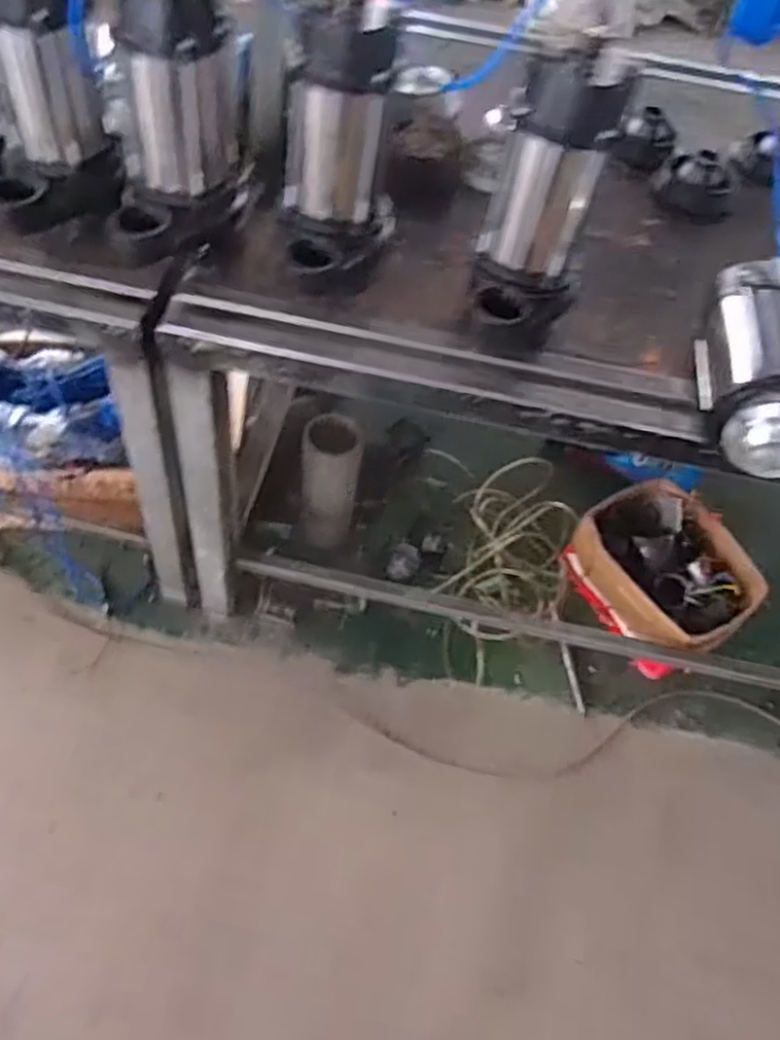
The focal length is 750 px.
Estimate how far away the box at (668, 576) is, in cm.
161.5
